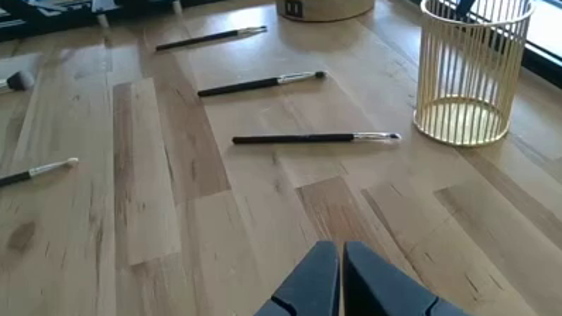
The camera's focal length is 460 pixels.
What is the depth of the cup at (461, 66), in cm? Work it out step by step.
Actual size: about 7.3 cm
Edge pixels: (419, 64), (519, 69)
Size in the image = sqrt((519 - 419)^2 + (69 - 64)^2) = 100 px
Distance from the camera = focal length * actual size / size in the image = 460 * 7.3 / 100 = 33.6 cm
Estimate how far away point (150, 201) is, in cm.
34.3
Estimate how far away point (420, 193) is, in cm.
32.6
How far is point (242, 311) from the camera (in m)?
0.262
